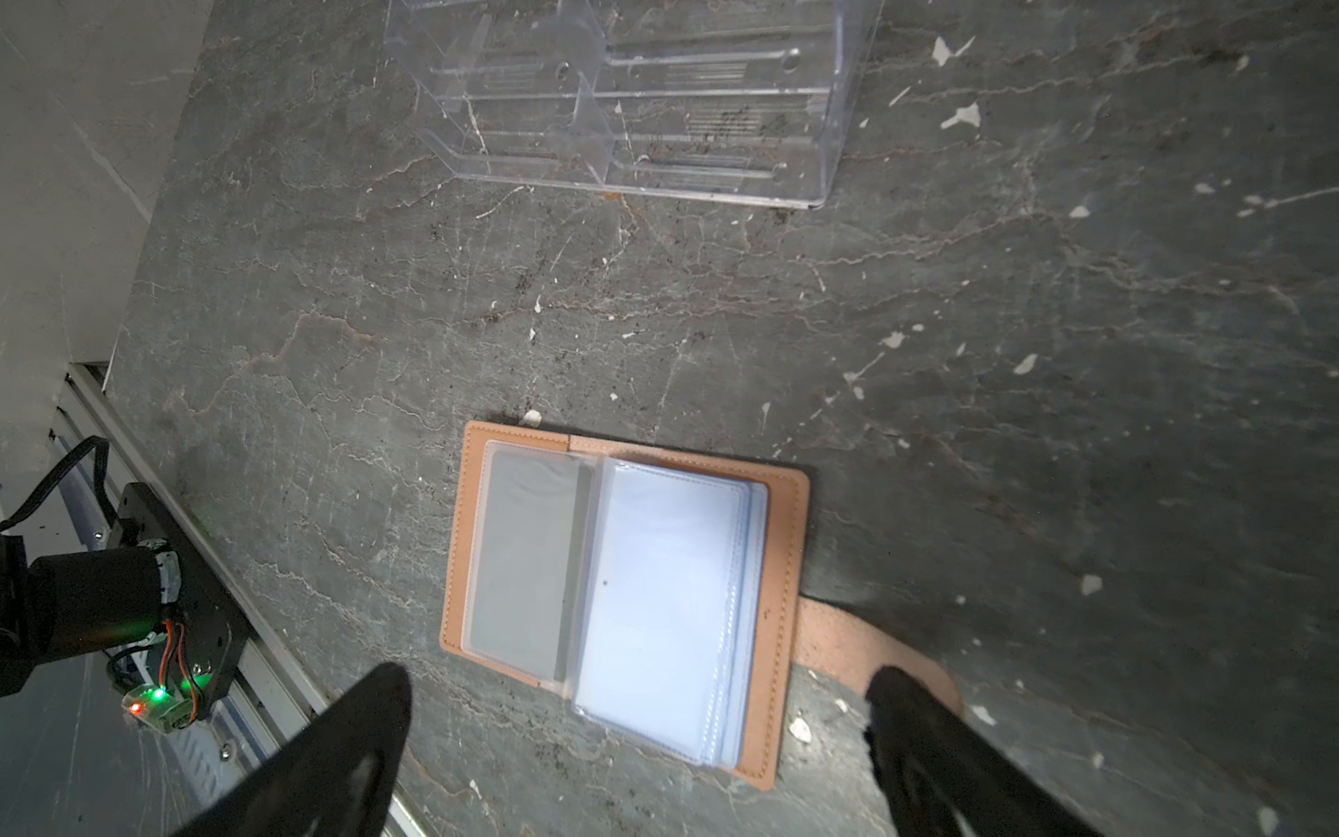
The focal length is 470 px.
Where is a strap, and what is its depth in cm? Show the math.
Location: (855, 639)
Edge pixels: (862, 693), (890, 635)
Size in the image = sqrt((890 - 862)^2 + (693 - 635)^2) = 64 px
Real size ≈ 2.1 cm
Depth = focal length * real size / size in the image = 470 * 2.1 / 64 = 15.4 cm
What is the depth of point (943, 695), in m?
0.15
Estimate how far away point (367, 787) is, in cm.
7.7
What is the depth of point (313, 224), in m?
0.32
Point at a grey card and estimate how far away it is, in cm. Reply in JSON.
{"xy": [529, 559], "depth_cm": 20.8}
